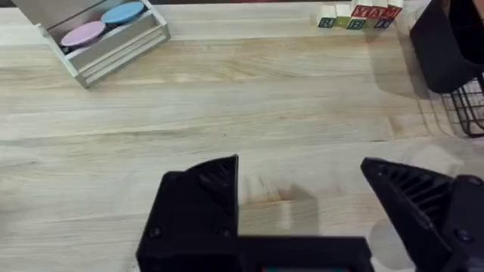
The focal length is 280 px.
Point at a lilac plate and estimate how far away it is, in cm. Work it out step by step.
Position in the image: (85, 34)
Edges: (63, 45), (105, 24)
Apparent size = √((105 - 63)² + (45 - 24)²) = 47 px
True size ≈ 7.7 cm
Depth = focal length × true size / apparent size = 280 × 7.7 / 47 = 45.9 cm
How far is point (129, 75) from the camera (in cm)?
50.9
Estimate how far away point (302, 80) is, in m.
0.529
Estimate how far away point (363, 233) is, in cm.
44.8
